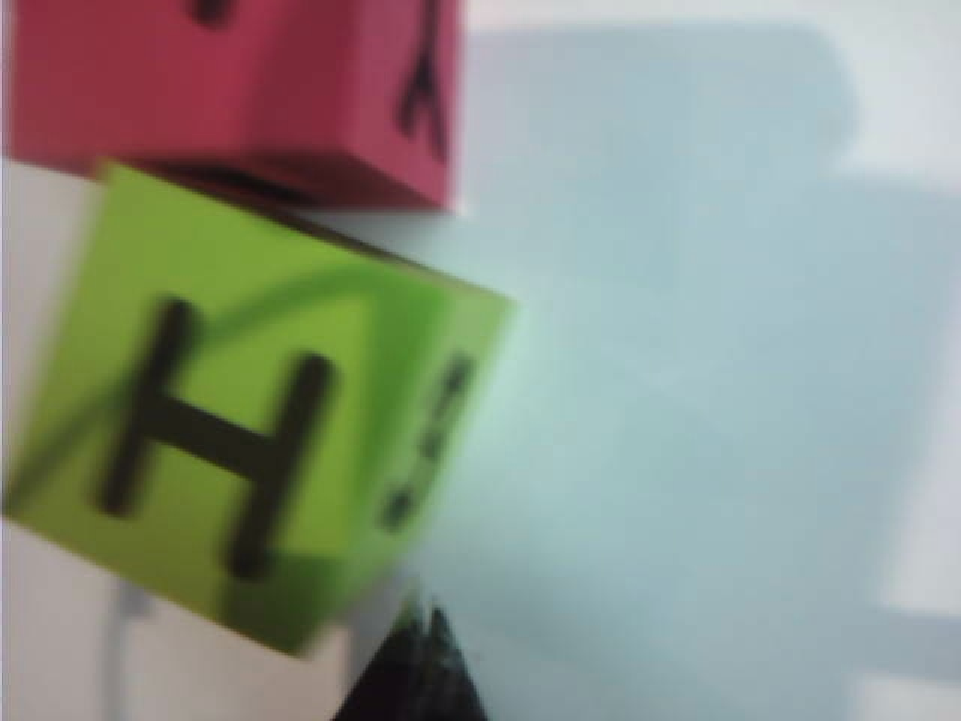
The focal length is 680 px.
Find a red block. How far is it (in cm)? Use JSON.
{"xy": [319, 101], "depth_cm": 8.6}
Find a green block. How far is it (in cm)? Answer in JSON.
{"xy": [259, 386], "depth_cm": 9.0}
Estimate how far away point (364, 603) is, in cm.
13.9
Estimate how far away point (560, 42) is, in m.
0.126
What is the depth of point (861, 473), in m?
0.120
